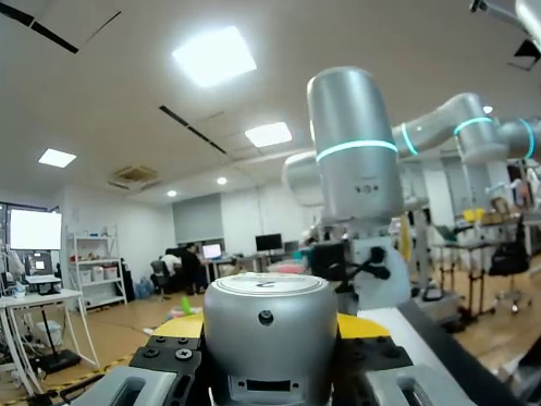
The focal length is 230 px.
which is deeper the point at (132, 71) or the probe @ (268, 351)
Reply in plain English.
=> Of the pair the point at (132, 71) and the probe @ (268, 351), the one farther out is the point at (132, 71).
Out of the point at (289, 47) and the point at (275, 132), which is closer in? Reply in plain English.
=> For the point at (289, 47) versus the point at (275, 132), closer to the camera is the point at (289, 47).
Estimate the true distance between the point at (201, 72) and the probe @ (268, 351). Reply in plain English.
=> Measured point to point, the point at (201, 72) and the probe @ (268, 351) are 7.4 feet apart.
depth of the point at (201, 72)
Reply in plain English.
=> The distance from the camera to the point at (201, 72) is 6.0 feet.
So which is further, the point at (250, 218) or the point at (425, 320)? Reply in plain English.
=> Looking at the point at (250, 218) and the point at (425, 320), the one further back is the point at (250, 218).
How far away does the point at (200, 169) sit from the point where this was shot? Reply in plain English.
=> The point at (200, 169) lies at roughly 14.4 feet from the camera.
